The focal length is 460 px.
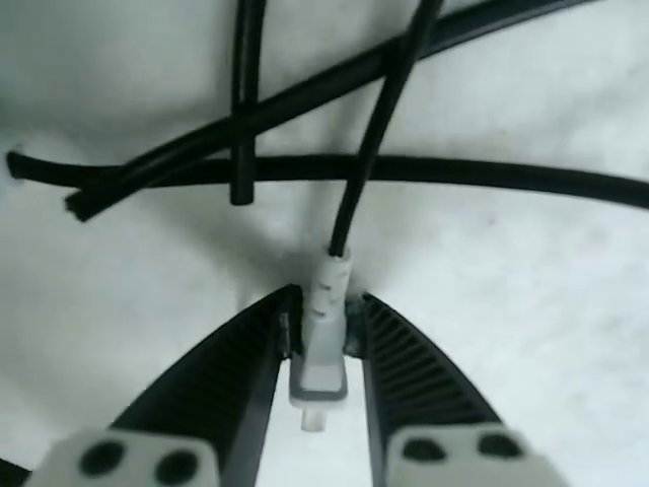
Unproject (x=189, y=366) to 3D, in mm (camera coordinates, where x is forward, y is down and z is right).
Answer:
(100, 28, -28)

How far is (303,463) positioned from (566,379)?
10.7 cm

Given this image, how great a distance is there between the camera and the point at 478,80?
9.2 centimetres

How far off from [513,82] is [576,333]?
77mm

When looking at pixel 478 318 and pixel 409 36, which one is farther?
pixel 478 318

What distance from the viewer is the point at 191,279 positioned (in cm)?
13.4

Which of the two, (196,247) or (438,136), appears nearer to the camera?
(438,136)

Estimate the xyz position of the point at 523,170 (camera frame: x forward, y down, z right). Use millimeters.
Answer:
(101, -15, 45)

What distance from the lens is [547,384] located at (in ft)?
0.47

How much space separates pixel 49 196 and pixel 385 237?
9.0cm

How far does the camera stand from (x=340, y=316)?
0.389ft

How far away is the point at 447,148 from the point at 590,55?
0.03 metres

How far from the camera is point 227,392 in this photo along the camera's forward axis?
0.09 metres

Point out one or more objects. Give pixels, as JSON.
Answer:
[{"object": "cords", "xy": [486, 172]}]

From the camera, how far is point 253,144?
0.10 m

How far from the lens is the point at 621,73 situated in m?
0.09

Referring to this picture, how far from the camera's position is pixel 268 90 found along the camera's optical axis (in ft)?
0.32

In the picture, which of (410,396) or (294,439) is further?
(294,439)
